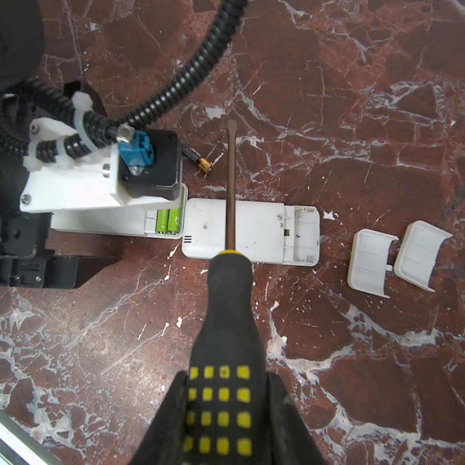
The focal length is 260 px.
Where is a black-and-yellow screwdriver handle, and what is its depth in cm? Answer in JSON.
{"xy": [226, 420], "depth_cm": 6.6}
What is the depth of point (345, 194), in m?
0.266
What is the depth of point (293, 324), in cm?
24.7
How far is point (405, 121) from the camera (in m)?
0.278
